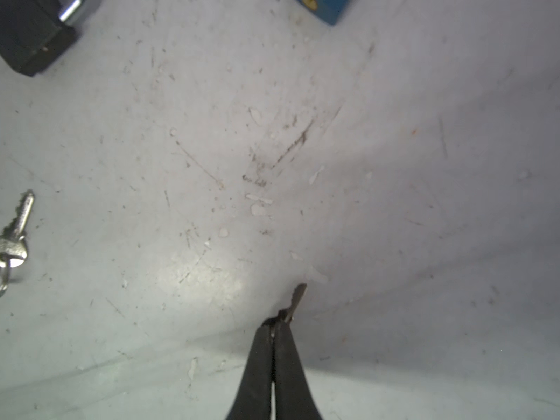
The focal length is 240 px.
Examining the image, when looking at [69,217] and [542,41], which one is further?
[69,217]

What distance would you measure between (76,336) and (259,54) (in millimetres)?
158

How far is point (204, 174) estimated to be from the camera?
0.326 feet

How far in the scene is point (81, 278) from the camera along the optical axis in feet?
0.377

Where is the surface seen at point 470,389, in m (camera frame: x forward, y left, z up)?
(0.102, -0.078, -0.069)

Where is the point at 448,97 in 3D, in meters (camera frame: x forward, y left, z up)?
(0.086, -0.060, 0.038)

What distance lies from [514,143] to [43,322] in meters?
0.225

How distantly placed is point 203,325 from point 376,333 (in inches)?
3.04

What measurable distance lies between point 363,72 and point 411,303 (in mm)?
87

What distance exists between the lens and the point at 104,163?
0.340ft

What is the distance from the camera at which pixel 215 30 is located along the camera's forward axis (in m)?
0.090

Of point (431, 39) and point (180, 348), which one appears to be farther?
point (180, 348)

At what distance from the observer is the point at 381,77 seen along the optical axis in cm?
8.7

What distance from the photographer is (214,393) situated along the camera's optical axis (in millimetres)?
116

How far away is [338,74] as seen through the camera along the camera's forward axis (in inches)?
3.46

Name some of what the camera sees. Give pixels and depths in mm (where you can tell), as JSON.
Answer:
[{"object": "ring", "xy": [5, 285]}, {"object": "small key", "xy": [297, 298], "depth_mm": 104}]

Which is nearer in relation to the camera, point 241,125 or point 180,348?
point 241,125

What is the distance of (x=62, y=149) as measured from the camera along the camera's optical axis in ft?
0.344
